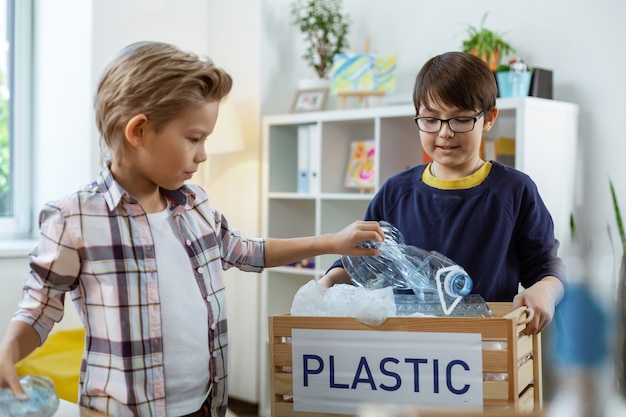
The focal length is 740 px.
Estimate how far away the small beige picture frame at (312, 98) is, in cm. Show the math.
Opposite edges: (292, 101), (326, 99)
True size ≈ 16.4 cm
Apparent size = √((326 - 292)² + (101 - 99)²) = 34 px
Distance = focal length · true size / apparent size = 740 · 16.4 / 34 = 356.9 cm
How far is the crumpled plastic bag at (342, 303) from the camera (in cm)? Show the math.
Opposite edges: (293, 298), (396, 307)
True size ≈ 17.5 cm
Apparent size = √((396 - 293)² + (307 - 298)²) = 103 px
Distance = focal length · true size / apparent size = 740 · 17.5 / 103 = 125.7 cm
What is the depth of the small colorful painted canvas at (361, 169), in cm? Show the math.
Opposite edges: (365, 140), (362, 191)
True size ≈ 23.8 cm
Apparent size = √((365 - 362)² + (191 - 140)²) = 51 px
Distance = focal length · true size / apparent size = 740 · 23.8 / 51 = 345.3 cm
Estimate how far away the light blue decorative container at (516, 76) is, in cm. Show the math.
Opposite edges: (513, 59), (513, 97)
True size ≈ 14.5 cm
Apparent size = 97 - 59 = 38 px
Distance = focal length · true size / apparent size = 740 · 14.5 / 38 = 282.4 cm
